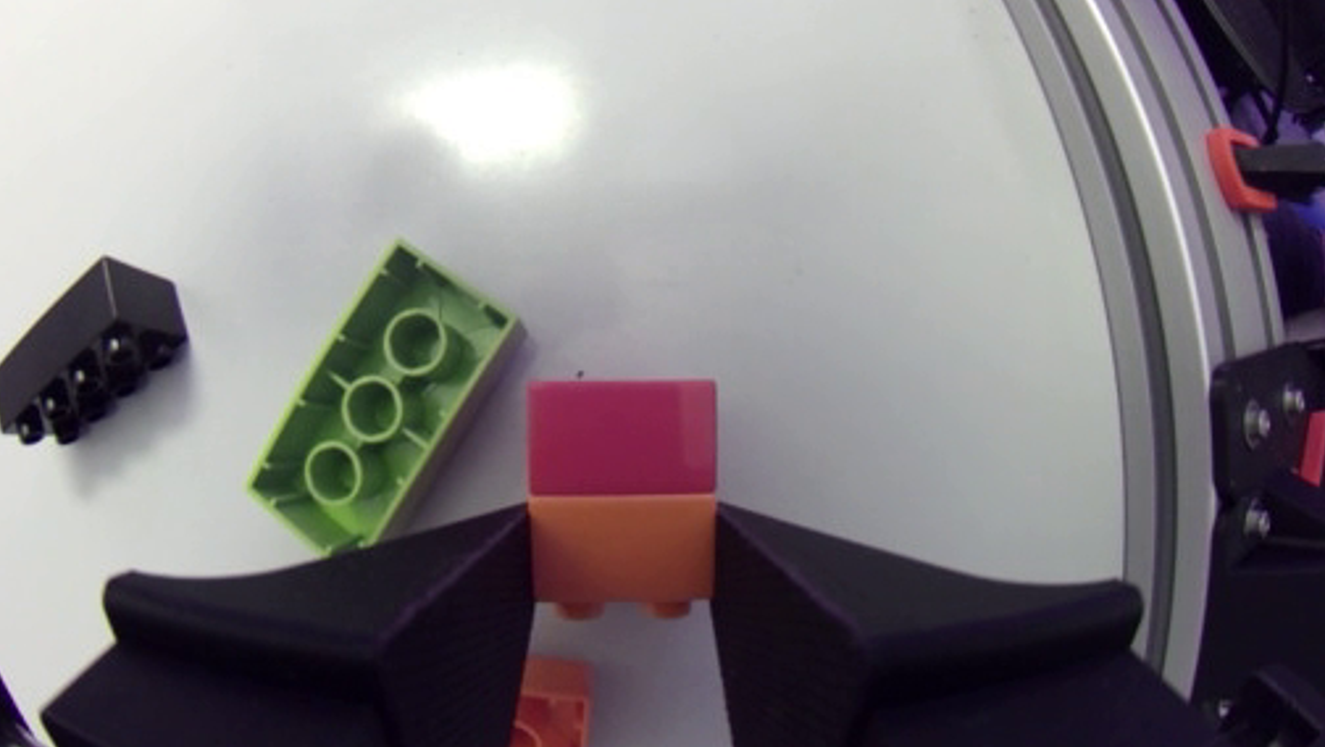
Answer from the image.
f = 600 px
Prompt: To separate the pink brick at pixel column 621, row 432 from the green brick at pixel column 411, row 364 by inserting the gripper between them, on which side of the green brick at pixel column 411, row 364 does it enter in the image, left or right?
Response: right

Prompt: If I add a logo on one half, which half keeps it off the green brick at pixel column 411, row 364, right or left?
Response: right

